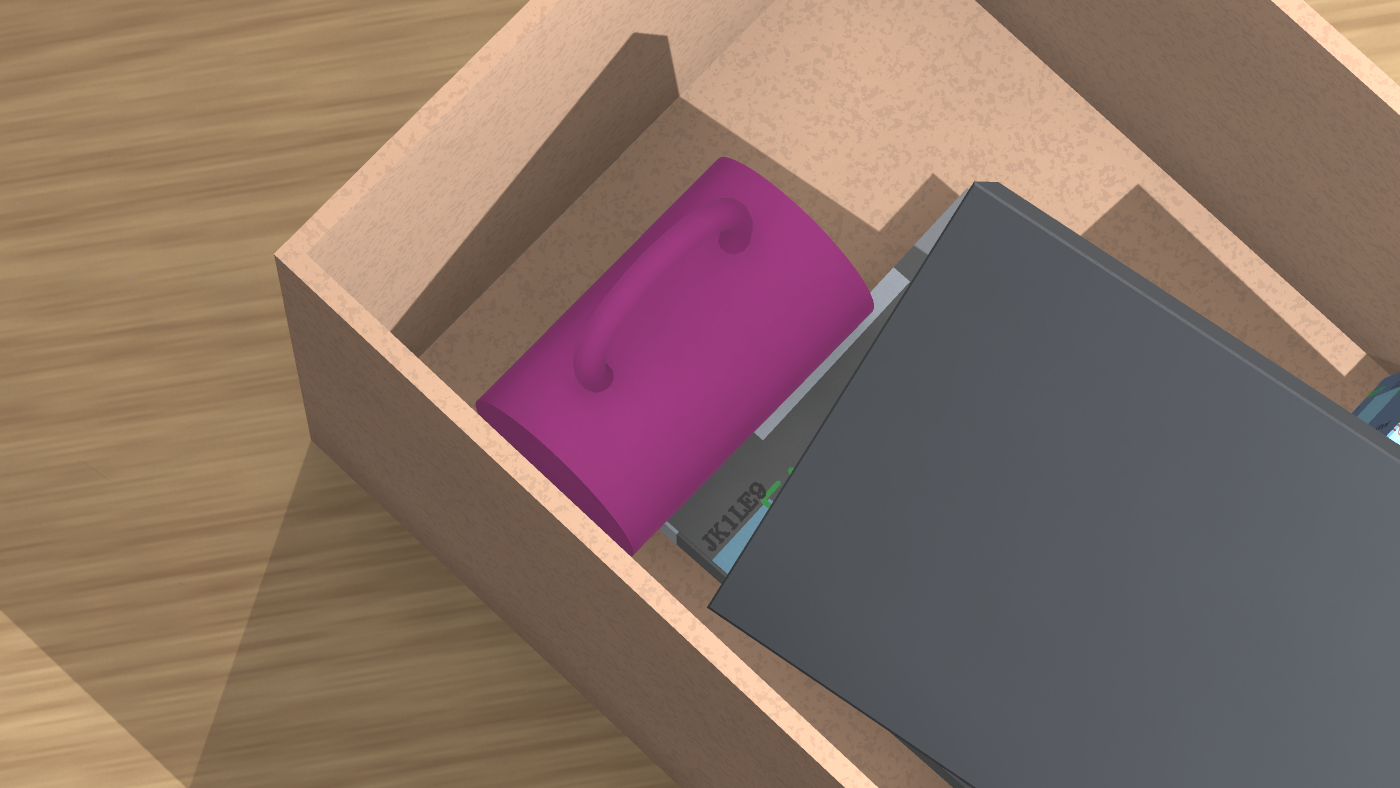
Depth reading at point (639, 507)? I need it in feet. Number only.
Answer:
6.5
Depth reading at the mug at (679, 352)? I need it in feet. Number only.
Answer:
6.4
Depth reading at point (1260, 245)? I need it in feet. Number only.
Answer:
6.7
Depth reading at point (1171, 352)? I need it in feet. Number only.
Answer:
5.9
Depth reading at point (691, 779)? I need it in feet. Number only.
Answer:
6.5
